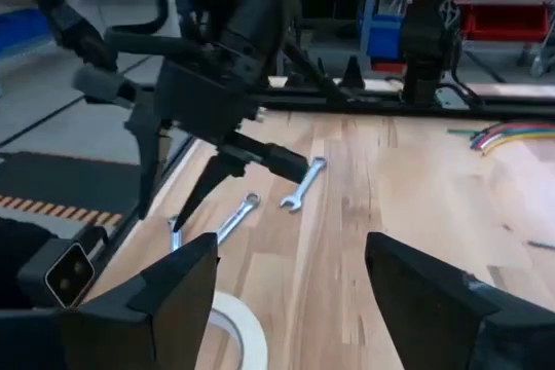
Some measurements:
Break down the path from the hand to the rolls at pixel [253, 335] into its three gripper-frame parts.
0.017 metres to the left, then 0.134 metres down, then 0.095 metres forward.
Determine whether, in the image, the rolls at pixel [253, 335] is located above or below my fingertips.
Below.
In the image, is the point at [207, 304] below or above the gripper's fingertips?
Below.
